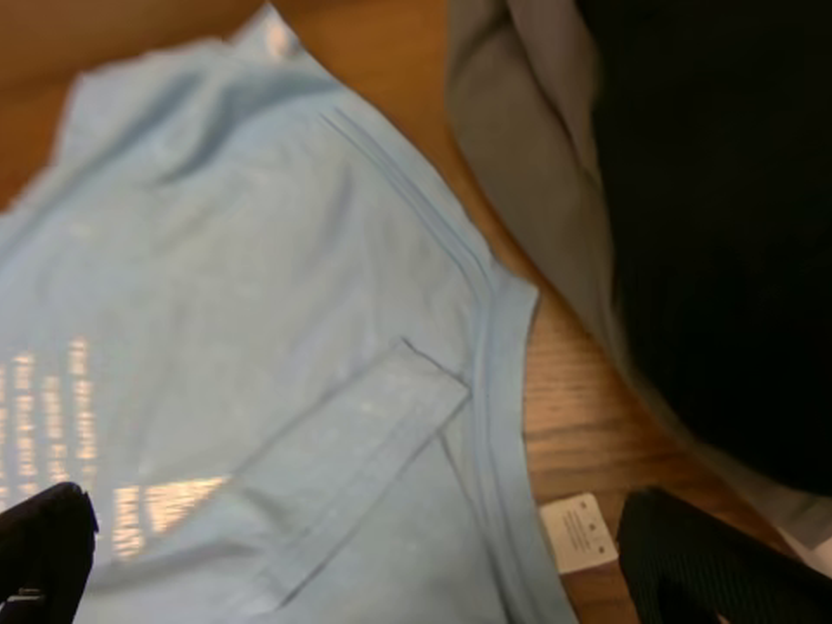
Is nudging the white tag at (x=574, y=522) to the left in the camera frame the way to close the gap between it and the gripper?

Yes

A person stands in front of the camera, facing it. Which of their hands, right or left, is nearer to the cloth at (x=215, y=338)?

Right

